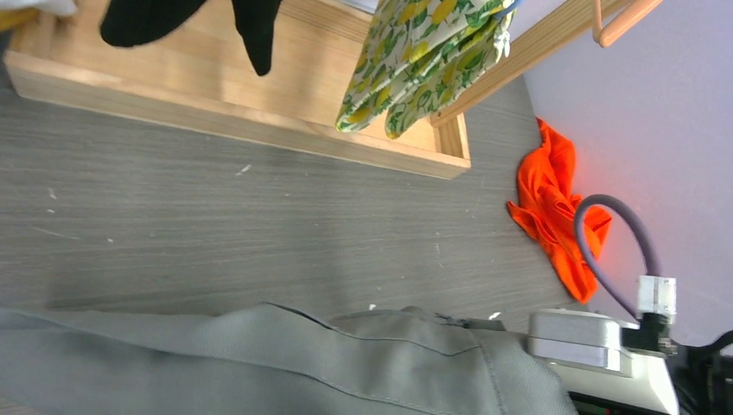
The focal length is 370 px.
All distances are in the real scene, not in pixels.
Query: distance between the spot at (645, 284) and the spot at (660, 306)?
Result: 15mm
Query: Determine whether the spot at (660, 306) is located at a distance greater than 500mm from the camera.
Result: no
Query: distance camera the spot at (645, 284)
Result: 232mm
